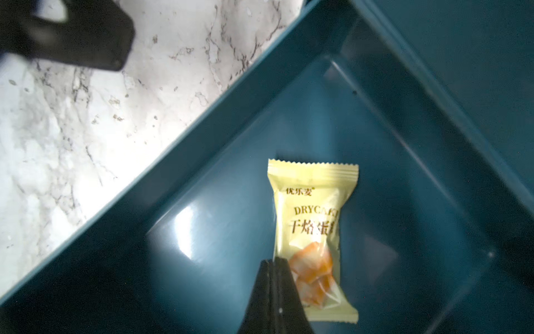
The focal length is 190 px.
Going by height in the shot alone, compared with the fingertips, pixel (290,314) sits lower.
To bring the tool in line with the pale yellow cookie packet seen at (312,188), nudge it right.
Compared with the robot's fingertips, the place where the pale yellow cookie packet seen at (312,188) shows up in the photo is higher.
